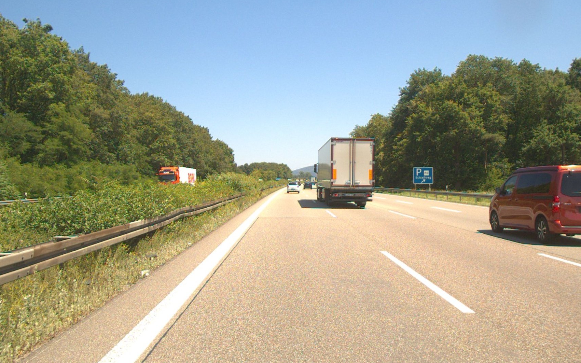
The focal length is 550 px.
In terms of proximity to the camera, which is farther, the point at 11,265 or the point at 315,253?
the point at 315,253

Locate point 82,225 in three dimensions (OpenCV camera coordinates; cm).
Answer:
(-357, 73, 955)

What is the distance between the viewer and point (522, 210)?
1575cm

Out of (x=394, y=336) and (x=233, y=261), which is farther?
(x=233, y=261)

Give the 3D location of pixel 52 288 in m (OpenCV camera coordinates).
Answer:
(-2.96, 1.27, 6.91)

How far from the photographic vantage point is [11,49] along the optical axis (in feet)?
233

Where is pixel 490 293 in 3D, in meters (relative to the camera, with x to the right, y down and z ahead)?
(2.80, 1.49, 7.68)

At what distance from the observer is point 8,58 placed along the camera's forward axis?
235 feet

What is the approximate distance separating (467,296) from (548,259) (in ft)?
15.4

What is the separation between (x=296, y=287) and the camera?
26.4 ft

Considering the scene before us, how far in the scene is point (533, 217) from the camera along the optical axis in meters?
15.1

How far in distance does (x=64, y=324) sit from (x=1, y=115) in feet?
227

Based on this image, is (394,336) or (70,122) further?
(70,122)

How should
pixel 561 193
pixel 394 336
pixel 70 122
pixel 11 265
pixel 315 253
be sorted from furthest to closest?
pixel 70 122
pixel 561 193
pixel 315 253
pixel 11 265
pixel 394 336

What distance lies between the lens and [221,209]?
23134 millimetres

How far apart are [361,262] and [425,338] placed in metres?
5.25

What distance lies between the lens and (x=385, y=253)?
39.2 ft

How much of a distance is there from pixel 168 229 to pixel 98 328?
828 cm

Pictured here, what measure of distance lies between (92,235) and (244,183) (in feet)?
91.0

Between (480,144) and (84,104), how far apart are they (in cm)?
5703

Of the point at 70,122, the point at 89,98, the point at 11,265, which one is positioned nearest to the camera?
the point at 11,265

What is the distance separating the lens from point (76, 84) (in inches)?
3103

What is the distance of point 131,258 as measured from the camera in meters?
9.15
